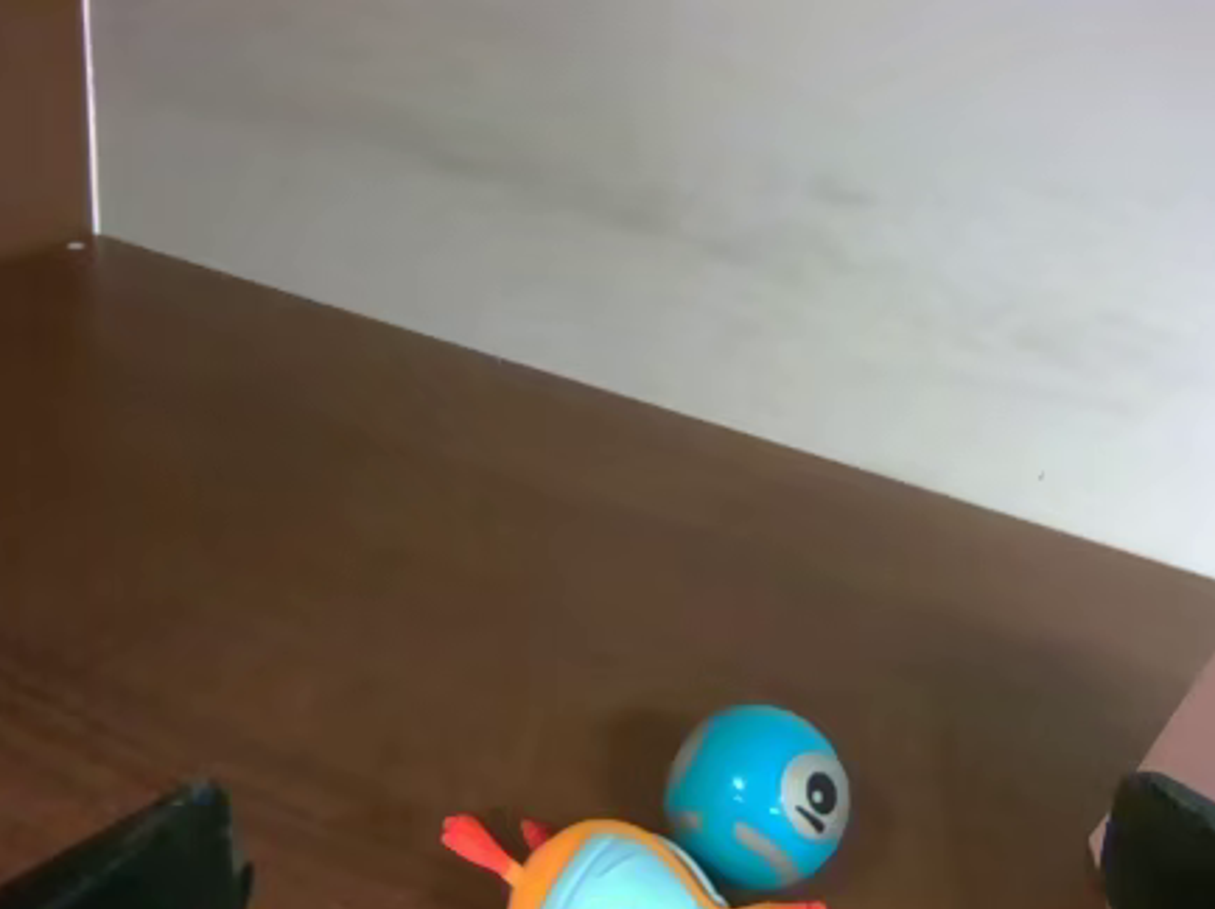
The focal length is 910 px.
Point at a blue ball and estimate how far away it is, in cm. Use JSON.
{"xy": [757, 781], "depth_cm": 27.2}
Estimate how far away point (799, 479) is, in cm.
58.7
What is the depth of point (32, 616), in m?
0.331
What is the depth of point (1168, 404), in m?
0.567
